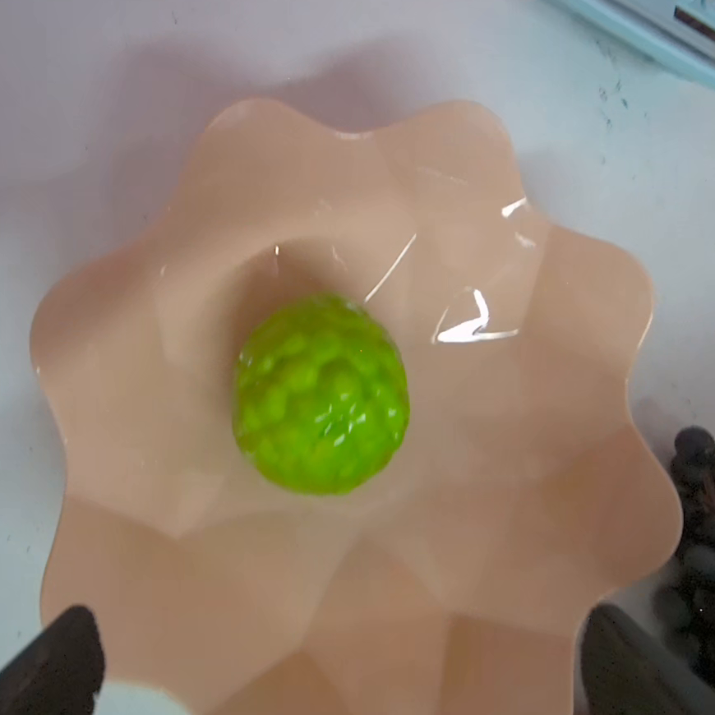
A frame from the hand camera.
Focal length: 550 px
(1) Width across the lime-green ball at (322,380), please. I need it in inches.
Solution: 2.5 inches.
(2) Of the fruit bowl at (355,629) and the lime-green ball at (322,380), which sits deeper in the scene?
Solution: The fruit bowl.
